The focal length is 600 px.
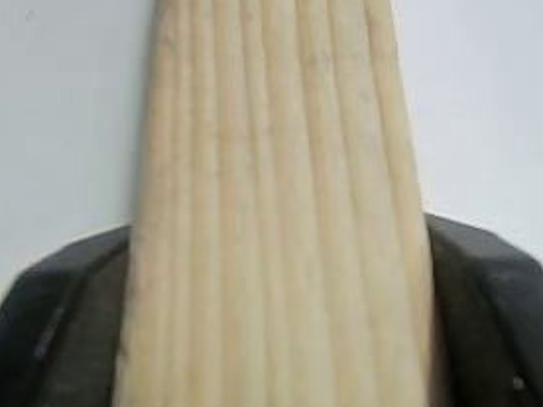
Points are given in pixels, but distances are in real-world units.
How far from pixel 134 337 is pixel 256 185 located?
25 mm

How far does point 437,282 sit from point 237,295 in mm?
26

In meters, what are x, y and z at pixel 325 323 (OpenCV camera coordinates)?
(0.007, 0.015, 0.075)

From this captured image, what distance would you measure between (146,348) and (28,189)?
0.190ft

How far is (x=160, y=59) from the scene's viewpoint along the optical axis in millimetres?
97

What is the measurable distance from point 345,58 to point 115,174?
0.177 feet

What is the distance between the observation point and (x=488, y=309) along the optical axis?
0.067 meters

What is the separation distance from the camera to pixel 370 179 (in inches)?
3.27

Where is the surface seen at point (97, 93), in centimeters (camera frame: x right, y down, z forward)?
(-3.7, -2.4, 13.0)

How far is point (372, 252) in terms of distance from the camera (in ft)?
0.258

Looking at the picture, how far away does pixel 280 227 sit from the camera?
0.267 ft

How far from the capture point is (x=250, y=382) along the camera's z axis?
7.3cm

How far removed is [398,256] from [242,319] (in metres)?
0.022

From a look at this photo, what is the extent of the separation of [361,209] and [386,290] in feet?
0.038

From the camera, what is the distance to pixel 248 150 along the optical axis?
87mm

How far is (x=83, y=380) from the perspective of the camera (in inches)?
2.70

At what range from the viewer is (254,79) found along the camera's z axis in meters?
0.093

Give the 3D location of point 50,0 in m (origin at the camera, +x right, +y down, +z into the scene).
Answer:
(-0.053, -0.049, 0.145)
